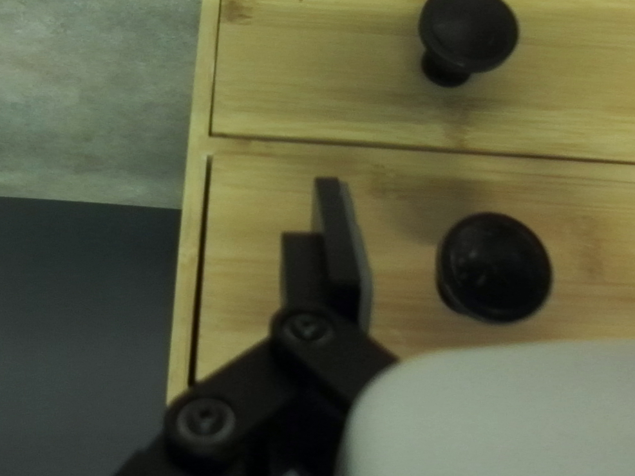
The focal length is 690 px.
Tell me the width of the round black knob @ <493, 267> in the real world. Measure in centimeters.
roughly 2.9 centimeters
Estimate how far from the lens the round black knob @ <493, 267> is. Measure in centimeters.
roughly 17.6 centimeters
